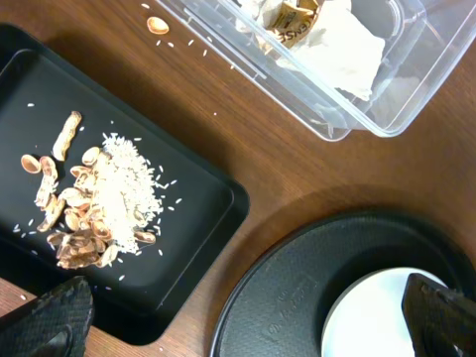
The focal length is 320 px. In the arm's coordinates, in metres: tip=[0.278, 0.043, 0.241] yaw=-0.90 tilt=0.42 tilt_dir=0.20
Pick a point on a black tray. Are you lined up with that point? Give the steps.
Black tray: pixel (8, 73)
Where the gripper would land: (202, 190)
Offset right in the image ≈ -0.179 m
Offset up in the image ≈ 0.111 m
Image right, in the arm's axes = (cos(yaw), sin(yaw)) = (cos(-0.90), sin(-0.90)) = (0.622, -0.783)
Image up, in the arm's axes = (-sin(yaw), cos(yaw)) = (0.783, 0.622)
Move = offset right * image right + offset up * image up = -0.179 * (0.622, -0.783) + 0.111 * (0.783, 0.622) = (-0.024, 0.209) m
New position = tip + move = (0.278, 0.043) + (-0.024, 0.209) = (0.254, 0.252) m
Length of the move = sqrt((-0.024)^2 + 0.209^2) = 0.210 m
Lined up (within 0.02 m)? 0.210 >= 0.02, so no
